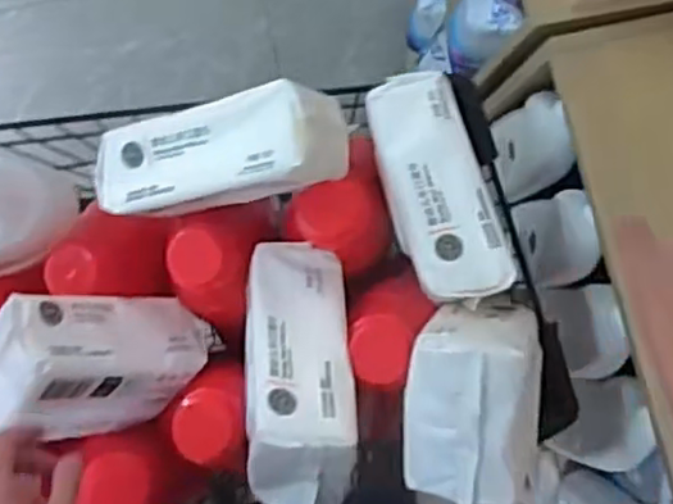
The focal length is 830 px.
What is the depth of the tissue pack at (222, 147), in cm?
67.7
